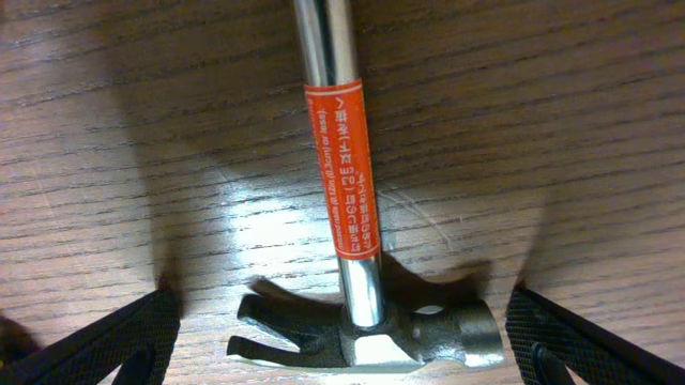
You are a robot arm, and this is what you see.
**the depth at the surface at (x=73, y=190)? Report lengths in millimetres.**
79 mm.

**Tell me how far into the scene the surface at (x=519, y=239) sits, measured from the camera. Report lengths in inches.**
3 in.

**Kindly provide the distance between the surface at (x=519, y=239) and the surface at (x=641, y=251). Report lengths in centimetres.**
3 cm.

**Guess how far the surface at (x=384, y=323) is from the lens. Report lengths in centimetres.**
9 cm.

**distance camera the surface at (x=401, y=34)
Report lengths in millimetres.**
62 mm.

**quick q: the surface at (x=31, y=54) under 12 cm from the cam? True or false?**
True.

